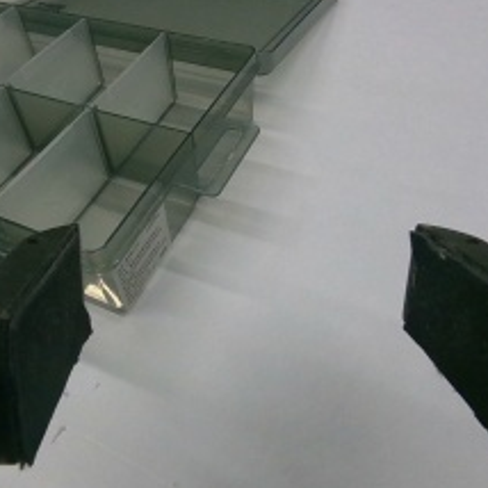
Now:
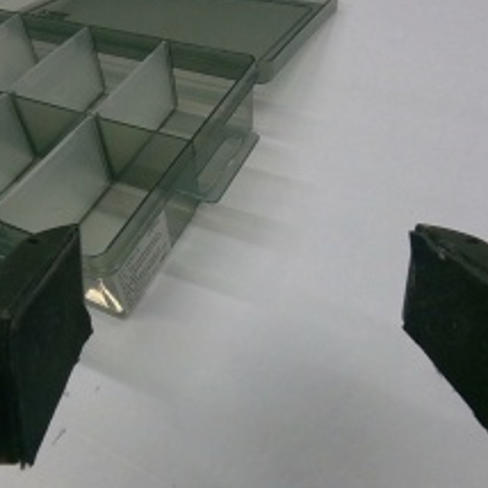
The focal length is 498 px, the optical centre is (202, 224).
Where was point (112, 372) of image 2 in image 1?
[112, 369]
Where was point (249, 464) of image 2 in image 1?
[251, 461]
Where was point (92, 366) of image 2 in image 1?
[91, 362]
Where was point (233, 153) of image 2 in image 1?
[233, 147]
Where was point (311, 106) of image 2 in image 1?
[312, 98]
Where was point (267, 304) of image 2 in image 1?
[269, 299]
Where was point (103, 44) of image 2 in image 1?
[101, 36]
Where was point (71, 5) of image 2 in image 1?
out of view
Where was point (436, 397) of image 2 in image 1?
[440, 393]
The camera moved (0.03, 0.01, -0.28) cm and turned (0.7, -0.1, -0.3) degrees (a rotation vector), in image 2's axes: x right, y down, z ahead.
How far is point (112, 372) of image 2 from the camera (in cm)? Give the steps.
Same point in image 1: (112, 369)
Lens distortion: small
Without the rotation = (112, 369) rotated by (-0.7, 0.1, 0.3) degrees = (112, 375)
Shift in y = 375 - 372 = 3 px, too small to triangulate
Depth by eye ≈ 17.7 cm
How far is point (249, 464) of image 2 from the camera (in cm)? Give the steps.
Same point in image 1: (251, 461)
Lens distortion: small
Without the rotation = (251, 461) rotated by (-0.7, 0.1, 0.3) degrees = (251, 469)
Shift in y = 469 - 464 = 5 px, too small to triangulate
Depth by eye ≈ 15.3 cm
